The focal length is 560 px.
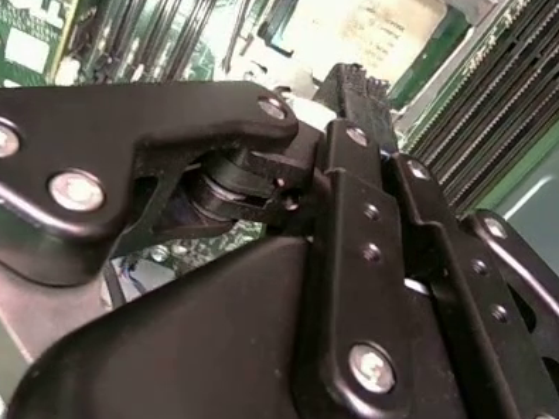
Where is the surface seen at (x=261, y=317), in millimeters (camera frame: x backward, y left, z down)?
(-76, 2, 15)

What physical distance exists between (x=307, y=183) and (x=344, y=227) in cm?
3.3

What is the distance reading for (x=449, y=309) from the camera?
9.3 centimetres

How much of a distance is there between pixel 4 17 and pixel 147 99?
0.127 metres

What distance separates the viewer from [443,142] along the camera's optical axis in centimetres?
21.1

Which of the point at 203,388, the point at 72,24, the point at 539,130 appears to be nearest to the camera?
the point at 203,388

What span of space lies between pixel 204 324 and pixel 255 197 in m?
0.053

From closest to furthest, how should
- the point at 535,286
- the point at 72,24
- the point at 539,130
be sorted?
the point at 535,286 → the point at 72,24 → the point at 539,130

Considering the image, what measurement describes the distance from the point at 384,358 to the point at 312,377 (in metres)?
0.011

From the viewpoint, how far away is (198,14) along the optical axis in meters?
0.186

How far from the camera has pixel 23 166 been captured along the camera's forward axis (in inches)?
2.88

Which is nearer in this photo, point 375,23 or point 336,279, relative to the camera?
point 336,279

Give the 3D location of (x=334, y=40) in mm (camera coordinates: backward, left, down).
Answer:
(-183, -18, -56)

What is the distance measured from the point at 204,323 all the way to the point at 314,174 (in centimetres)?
5.3

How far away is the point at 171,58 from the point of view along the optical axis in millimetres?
197

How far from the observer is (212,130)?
10.3cm

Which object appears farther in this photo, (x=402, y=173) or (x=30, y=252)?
(x=402, y=173)

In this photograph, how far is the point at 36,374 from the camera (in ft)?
0.197

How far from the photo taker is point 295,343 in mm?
75

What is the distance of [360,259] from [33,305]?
4.6cm

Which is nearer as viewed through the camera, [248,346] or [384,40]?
[248,346]

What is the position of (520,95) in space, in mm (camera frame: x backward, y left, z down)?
(-197, -87, -41)

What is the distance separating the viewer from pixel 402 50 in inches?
7.21
